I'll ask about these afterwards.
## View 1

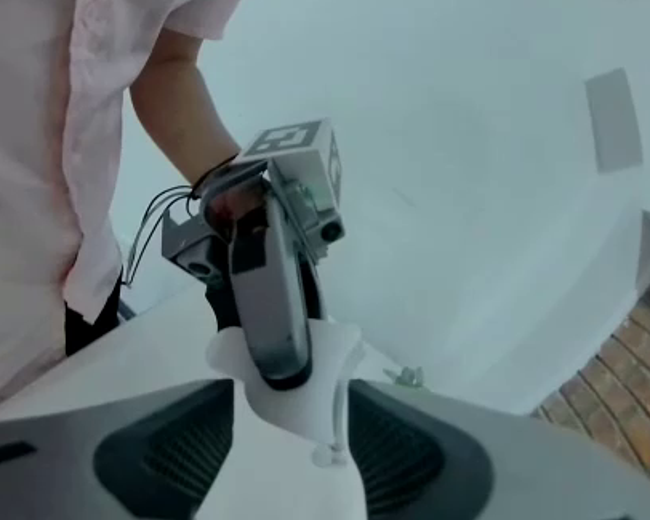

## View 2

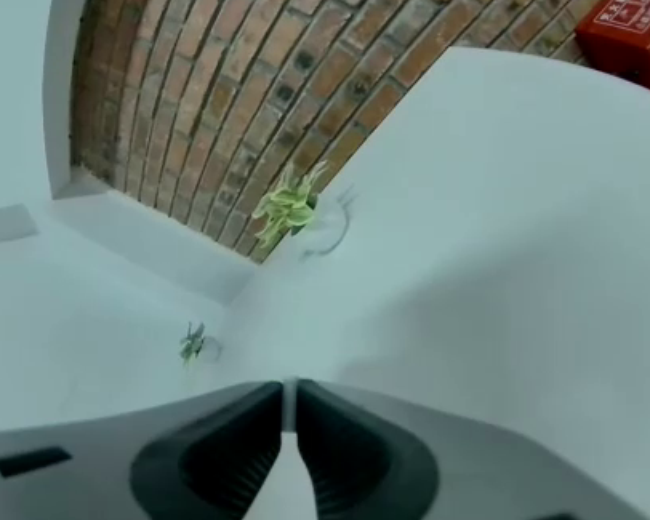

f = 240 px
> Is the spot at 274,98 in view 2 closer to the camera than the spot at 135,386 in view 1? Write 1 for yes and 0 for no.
0
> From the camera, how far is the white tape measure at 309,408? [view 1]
~94 millimetres.
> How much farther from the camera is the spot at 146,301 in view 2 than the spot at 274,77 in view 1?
136 millimetres.
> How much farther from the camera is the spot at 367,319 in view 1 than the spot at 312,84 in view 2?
221 millimetres.
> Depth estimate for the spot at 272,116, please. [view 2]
~473 millimetres.
